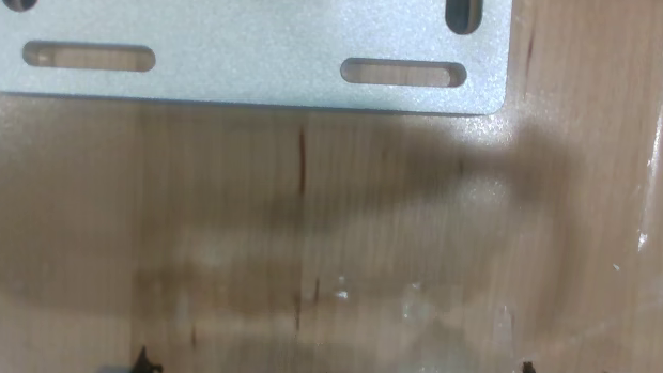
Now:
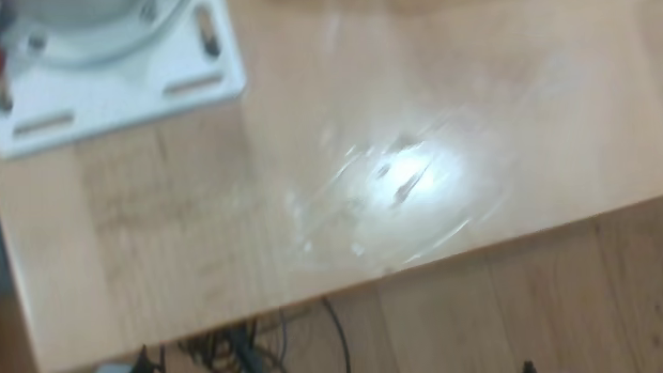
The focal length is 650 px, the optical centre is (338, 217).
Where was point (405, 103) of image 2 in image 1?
out of view
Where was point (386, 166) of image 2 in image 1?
out of view
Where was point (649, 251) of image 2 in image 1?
out of view
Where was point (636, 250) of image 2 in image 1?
out of view
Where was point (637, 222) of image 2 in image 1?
out of view
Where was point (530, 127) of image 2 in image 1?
out of view
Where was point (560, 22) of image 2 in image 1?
out of view
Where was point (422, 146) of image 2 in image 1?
out of view
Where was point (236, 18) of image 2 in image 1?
out of view
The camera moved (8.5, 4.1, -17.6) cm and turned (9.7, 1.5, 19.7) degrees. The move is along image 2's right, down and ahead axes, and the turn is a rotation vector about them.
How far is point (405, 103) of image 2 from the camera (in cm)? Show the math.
Same point in image 1: out of view, so can't triangulate
Estimated depth ≈ 35.4 cm
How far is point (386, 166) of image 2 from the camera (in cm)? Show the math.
Same point in image 1: out of view, so can't triangulate
Estimated depth ≈ 35.3 cm
